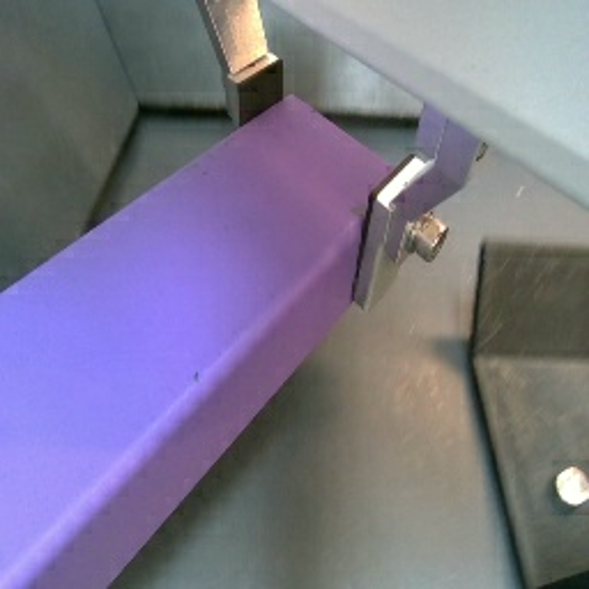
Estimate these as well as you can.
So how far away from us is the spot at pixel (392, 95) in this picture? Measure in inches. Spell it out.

ten inches

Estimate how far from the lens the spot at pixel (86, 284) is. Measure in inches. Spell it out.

four inches

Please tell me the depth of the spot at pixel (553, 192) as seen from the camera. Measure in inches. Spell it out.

nine inches

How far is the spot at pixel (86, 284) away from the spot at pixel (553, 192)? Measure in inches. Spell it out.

eleven inches

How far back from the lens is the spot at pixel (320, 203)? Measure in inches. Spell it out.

five inches

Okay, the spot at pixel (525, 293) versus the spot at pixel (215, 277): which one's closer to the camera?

the spot at pixel (215, 277)

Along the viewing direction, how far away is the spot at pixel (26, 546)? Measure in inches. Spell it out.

three inches

